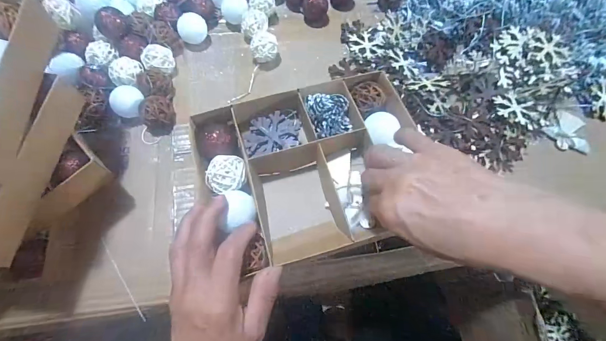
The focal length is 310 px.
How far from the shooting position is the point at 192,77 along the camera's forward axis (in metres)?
0.42

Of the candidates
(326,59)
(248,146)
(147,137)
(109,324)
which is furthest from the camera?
(109,324)

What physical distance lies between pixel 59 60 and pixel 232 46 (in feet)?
0.70

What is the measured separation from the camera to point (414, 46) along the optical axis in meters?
0.43

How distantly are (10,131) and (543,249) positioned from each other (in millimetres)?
362

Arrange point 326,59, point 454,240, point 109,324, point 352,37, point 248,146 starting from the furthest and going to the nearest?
point 109,324 > point 326,59 > point 352,37 > point 248,146 > point 454,240

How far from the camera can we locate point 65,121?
282 mm

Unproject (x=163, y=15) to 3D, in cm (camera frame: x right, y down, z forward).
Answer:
(-19.0, -21.1, 41.9)

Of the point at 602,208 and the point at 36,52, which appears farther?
the point at 602,208

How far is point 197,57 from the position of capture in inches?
16.85

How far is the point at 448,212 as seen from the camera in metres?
0.19

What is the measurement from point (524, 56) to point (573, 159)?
15.9cm

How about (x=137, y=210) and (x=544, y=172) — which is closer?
(x=137, y=210)

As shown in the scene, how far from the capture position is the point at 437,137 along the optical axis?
0.38 meters

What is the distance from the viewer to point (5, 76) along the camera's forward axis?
226 mm

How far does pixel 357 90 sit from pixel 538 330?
17.35 inches

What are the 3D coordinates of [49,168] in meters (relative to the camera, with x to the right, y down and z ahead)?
(-0.221, -0.002, 0.267)

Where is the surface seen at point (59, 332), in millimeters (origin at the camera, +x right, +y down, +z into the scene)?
(-722, 480, 905)

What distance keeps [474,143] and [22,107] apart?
0.45m

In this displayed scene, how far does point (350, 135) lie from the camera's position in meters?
0.33

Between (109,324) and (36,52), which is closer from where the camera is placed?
(36,52)

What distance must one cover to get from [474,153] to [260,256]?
284 mm

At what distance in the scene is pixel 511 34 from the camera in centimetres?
40.5
